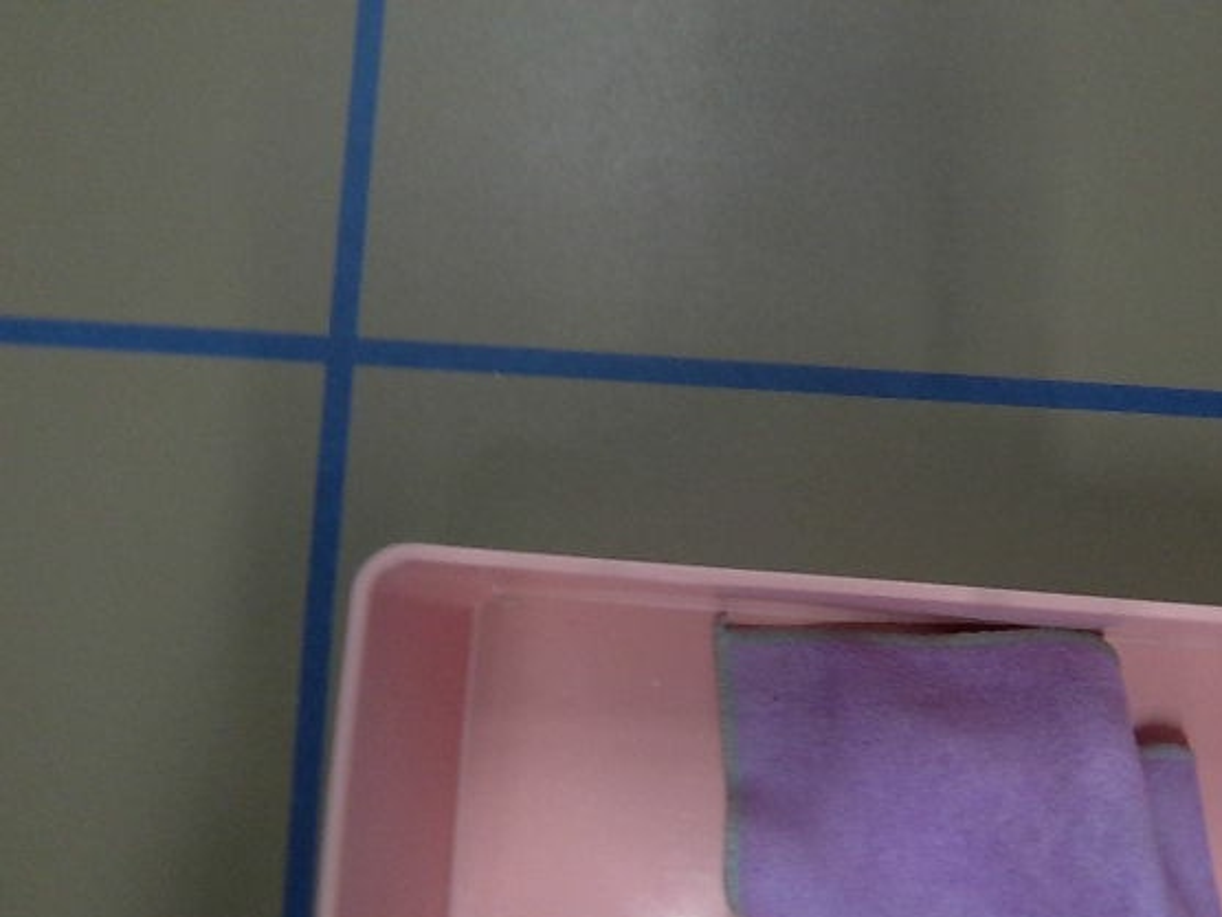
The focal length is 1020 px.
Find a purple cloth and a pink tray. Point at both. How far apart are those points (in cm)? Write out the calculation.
Purple cloth: pixel (970, 874), depth ≈ 33.1 cm
Pink tray: pixel (519, 902), depth ≈ 35.1 cm
Difference in the image plane ≈ 15.1 cm
Depth difference = 35.1 − 33.1 = 2.0 cm
Distance = √(difference in the image plane² + depth difference²) = √(15.1² + 2.0²) = 15.2 cm
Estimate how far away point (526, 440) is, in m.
0.364
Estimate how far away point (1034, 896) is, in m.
0.325
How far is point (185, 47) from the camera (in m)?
0.371
